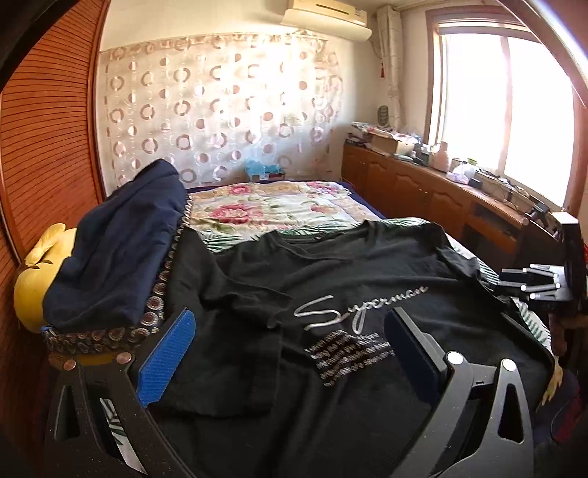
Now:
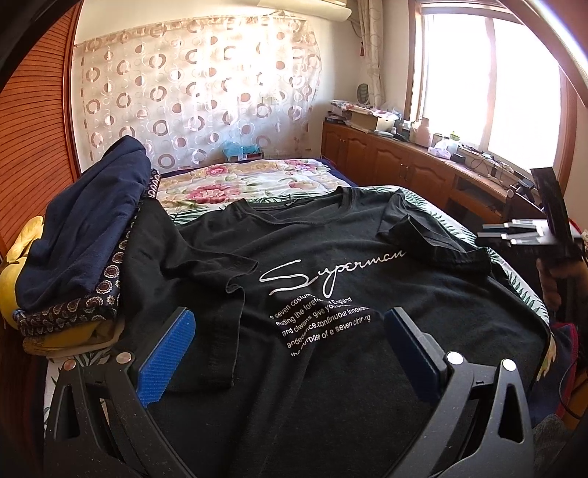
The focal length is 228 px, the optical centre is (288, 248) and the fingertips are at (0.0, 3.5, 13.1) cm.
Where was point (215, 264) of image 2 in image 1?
[254, 299]
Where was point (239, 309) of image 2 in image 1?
[277, 343]
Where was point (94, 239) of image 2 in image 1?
[134, 268]
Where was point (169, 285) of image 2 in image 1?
[210, 318]
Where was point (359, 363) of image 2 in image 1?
[383, 393]
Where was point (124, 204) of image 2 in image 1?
[161, 233]
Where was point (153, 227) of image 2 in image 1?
[194, 260]
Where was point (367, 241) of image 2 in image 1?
[393, 277]
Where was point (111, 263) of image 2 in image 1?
[153, 294]
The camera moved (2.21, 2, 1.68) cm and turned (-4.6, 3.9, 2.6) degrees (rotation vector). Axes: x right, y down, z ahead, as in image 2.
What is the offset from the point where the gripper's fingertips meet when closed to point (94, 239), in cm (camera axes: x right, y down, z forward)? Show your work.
In image 1: (134, 268)
Lens distortion: too large to triangulate
Depth ≈ 16.3 cm
Right of the camera ≈ -19.1 cm
Down from the camera ≈ -0.8 cm
Offset = (right, down, depth) - fingertips = (-19.1, -0.8, 16.3) - (0.0, 3.5, 13.1) = (-19.1, -4.3, 3.2) cm
Between the fingers? no
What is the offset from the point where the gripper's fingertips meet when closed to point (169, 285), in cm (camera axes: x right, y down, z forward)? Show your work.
In image 1: (210, 318)
Lens distortion: too large to triangulate
Depth ≈ 18.8 cm
Right of the camera ≈ -10.9 cm
Down from the camera ≈ 3.5 cm
Offset = (right, down, depth) - fingertips = (-10.9, 3.5, 18.8) - (0.0, 3.5, 13.1) = (-10.9, 0.0, 5.7) cm
Between the fingers? no
